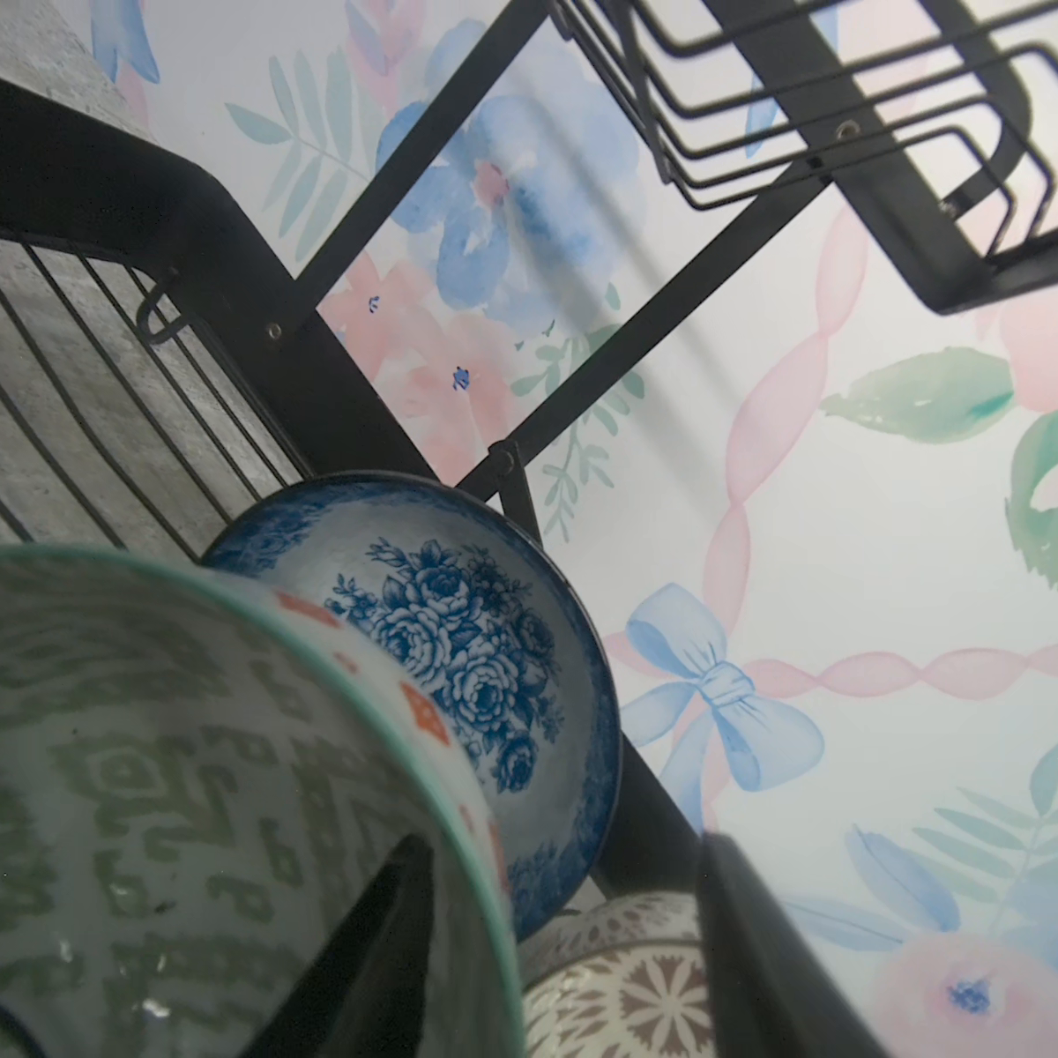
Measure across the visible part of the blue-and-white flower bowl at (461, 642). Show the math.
True size ≈ 10.3 cm
Edges: (312, 481), (606, 833)
Size in pixels = sqrt((606 - 312)^2 + (833 - 481)^2) = 459 px
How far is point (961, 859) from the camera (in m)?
0.365
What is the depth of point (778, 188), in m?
0.177
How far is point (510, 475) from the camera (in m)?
0.218
